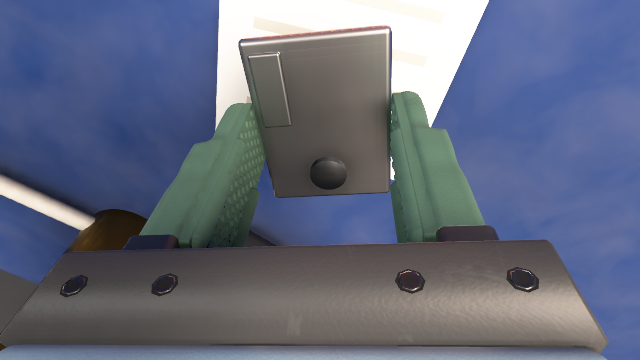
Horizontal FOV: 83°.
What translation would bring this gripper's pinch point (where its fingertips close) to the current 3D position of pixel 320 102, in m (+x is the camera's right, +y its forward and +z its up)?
(-0.002, -0.011, 0.008)

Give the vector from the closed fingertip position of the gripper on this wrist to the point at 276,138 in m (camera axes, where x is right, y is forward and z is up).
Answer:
(-0.020, 0.001, -0.004)

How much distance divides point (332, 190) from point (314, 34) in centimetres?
7.0

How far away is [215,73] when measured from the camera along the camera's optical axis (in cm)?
19.4

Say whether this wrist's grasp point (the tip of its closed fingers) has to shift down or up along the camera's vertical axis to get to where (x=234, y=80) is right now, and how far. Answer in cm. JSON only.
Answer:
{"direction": "up", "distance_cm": 3.1}

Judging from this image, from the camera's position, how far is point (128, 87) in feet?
0.662

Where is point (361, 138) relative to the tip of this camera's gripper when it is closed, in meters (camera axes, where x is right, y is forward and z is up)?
(0.015, -0.001, -0.005)

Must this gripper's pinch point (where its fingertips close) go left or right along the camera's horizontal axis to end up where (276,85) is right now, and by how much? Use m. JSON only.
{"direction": "left", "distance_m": 0.018}

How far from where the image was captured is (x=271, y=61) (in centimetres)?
13.0

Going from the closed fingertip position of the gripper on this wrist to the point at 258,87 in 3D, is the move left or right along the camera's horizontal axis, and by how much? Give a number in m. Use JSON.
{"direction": "left", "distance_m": 0.025}

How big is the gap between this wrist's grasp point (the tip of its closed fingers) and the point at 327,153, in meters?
0.011

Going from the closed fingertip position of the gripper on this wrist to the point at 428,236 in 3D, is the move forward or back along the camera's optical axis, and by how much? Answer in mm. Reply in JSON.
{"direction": "back", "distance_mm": 70}

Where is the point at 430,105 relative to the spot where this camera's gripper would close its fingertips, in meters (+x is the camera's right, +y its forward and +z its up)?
(0.058, 0.044, 0.018)

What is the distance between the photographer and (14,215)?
273mm

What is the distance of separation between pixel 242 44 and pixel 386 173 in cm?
7.9

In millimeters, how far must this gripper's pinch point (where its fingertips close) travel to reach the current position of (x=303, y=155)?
15

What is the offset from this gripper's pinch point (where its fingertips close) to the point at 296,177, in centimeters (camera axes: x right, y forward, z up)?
(-1.2, 1.3, -2.1)

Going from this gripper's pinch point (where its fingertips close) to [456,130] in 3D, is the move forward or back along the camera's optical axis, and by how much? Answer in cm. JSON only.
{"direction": "forward", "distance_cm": 5.5}

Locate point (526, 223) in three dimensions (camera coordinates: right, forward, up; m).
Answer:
(0.140, 0.248, -0.030)

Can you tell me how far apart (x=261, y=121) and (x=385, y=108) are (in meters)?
0.050
